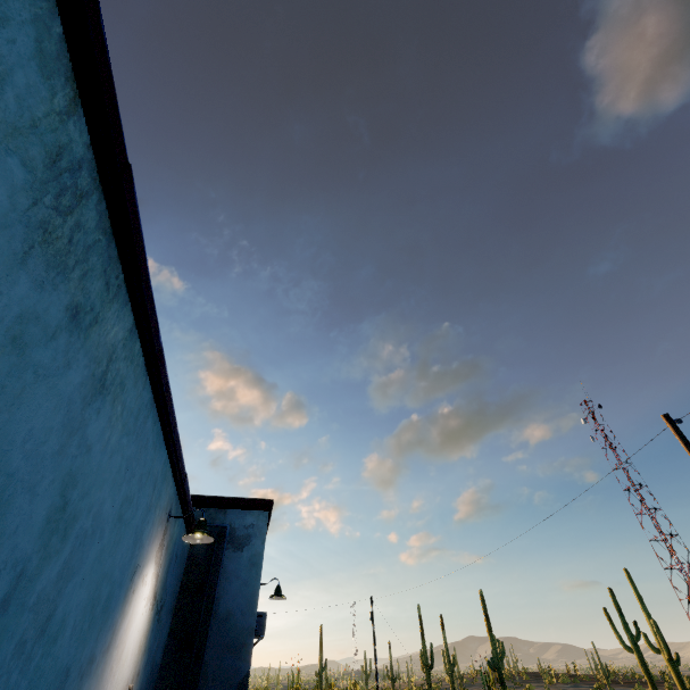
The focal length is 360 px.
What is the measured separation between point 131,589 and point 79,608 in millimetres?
1521

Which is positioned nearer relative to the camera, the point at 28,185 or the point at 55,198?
the point at 28,185

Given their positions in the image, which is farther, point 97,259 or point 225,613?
point 225,613

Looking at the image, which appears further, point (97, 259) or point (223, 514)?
point (223, 514)

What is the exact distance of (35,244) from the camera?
187cm

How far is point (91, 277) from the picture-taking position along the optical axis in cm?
244

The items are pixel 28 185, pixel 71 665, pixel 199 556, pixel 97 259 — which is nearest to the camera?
pixel 28 185

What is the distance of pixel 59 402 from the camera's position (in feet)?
7.51

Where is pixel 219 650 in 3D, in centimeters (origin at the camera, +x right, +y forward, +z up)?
(-237, 698, -580)

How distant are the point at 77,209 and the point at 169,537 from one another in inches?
218

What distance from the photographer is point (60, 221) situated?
2.04m

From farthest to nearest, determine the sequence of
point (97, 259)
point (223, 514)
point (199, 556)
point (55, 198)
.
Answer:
point (223, 514) > point (199, 556) > point (97, 259) > point (55, 198)

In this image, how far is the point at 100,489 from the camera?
307cm

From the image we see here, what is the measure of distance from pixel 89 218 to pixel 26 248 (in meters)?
0.60

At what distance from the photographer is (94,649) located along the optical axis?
3452 millimetres

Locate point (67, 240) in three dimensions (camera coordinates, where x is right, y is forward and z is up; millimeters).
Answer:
(-1605, 2126, 606)

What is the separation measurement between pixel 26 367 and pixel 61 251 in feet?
2.20

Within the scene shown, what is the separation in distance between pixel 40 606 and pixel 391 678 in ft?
315

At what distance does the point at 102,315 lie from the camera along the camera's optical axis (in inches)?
105

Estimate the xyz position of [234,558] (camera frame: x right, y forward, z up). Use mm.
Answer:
(-2411, 8047, -4682)

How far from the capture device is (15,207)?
170 centimetres

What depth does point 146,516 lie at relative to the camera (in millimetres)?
4455

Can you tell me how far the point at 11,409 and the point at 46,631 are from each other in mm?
1786
